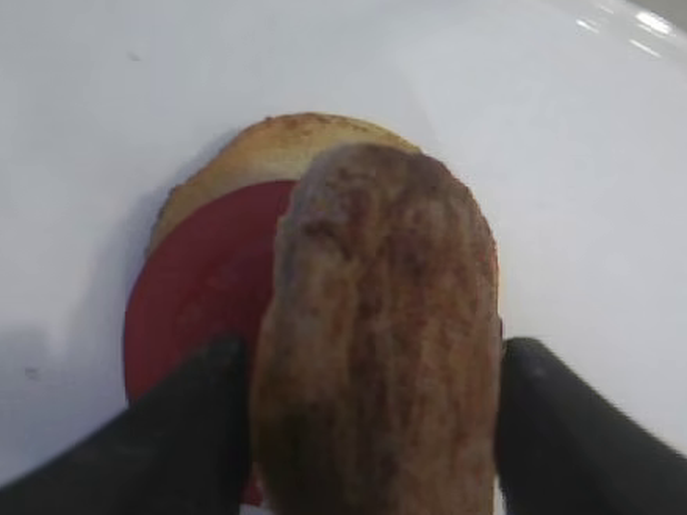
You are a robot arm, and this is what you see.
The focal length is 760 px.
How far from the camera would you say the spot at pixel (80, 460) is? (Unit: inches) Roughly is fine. 3 in.
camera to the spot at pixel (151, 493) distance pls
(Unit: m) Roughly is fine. 0.08 m.
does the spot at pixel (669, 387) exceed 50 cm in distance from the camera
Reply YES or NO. NO.
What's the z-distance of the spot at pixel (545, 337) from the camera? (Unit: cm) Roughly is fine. 22 cm.
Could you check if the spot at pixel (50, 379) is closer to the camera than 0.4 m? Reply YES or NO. YES.
